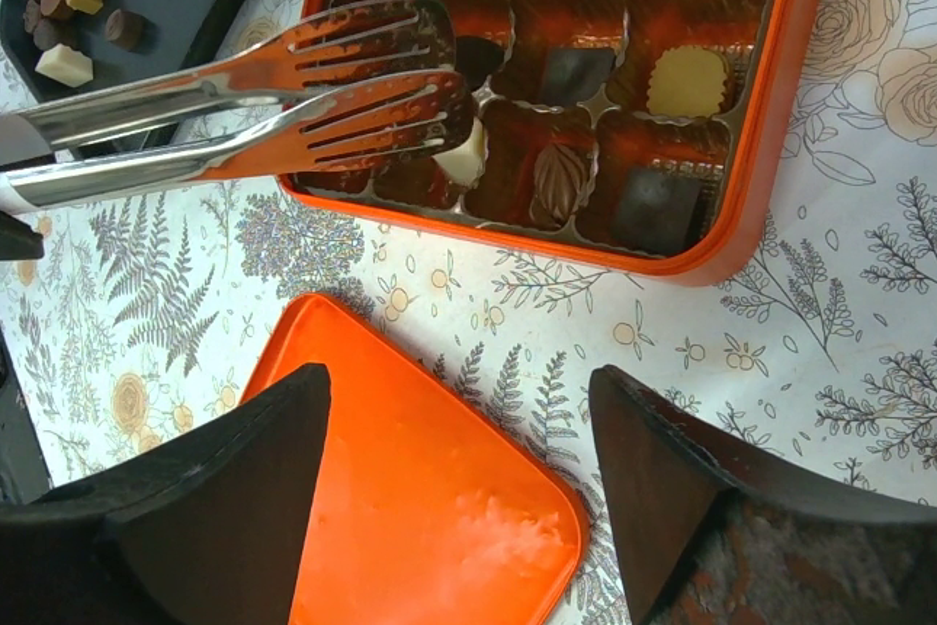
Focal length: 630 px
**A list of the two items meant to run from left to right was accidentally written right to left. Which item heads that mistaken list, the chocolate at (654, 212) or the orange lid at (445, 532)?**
The chocolate.

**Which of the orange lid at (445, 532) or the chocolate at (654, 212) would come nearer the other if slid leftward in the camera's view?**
The chocolate.

